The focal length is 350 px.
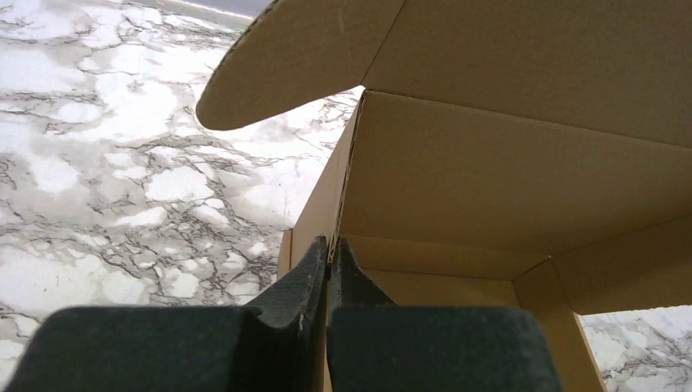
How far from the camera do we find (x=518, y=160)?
0.579 feet

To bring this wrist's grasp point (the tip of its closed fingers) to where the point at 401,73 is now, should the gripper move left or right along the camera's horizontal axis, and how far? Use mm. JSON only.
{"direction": "right", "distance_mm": 26}

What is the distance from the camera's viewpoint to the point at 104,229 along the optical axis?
11.70 inches

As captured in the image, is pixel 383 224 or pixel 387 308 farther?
pixel 383 224

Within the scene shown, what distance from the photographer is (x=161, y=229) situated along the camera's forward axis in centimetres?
31.1

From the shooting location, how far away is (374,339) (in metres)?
0.032

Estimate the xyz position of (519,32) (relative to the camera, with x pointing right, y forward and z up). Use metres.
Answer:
(0.053, 0.109, 0.052)

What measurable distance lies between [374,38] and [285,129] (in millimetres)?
310

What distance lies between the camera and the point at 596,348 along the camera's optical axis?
14.81 inches

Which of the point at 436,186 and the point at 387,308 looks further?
the point at 436,186

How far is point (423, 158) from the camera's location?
6.93 inches

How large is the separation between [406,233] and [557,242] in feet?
0.431

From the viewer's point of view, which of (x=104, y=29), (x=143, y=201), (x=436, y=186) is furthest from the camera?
(x=104, y=29)

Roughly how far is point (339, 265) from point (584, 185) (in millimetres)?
167

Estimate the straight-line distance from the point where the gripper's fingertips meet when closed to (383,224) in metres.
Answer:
0.107

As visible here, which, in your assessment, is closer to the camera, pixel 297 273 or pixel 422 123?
pixel 297 273

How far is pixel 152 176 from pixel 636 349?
1.785ft

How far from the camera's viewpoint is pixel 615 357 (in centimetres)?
37.8

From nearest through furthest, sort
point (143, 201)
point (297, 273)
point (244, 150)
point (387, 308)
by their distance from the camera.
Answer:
point (387, 308) < point (297, 273) < point (143, 201) < point (244, 150)

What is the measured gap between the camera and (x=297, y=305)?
0.257 ft

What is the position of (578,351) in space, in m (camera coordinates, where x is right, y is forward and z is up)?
(0.197, 0.301, -0.130)

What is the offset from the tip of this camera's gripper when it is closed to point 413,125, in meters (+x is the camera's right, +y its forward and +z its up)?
(0.035, 0.002, 0.051)

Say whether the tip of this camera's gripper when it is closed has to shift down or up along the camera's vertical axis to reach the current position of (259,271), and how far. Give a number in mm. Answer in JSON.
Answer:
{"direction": "down", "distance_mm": 45}

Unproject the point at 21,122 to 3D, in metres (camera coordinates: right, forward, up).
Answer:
(-0.302, 0.322, 0.072)

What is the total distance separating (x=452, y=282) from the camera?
35.4 cm

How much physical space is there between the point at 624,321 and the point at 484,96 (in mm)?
419

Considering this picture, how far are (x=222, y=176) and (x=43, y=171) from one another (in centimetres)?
14.8
